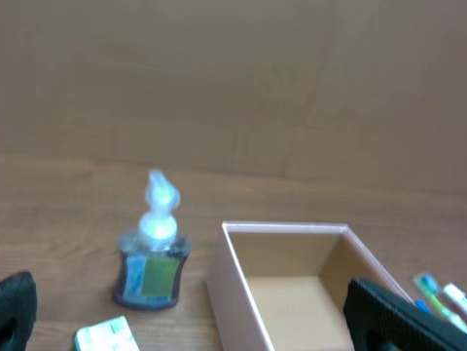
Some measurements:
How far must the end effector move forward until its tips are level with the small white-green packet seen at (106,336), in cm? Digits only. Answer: 14.4
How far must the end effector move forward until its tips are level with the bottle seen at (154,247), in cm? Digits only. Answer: 19.4
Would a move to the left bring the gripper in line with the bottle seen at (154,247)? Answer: yes
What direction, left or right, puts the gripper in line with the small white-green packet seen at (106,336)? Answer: left
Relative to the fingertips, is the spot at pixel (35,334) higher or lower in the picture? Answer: lower
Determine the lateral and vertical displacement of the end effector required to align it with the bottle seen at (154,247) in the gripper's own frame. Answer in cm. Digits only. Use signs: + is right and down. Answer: [-4.0, 13.9]
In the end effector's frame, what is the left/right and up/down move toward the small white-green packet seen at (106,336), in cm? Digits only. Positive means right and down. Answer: [-8.7, 21.4]
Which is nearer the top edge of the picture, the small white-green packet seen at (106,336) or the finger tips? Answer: the finger tips
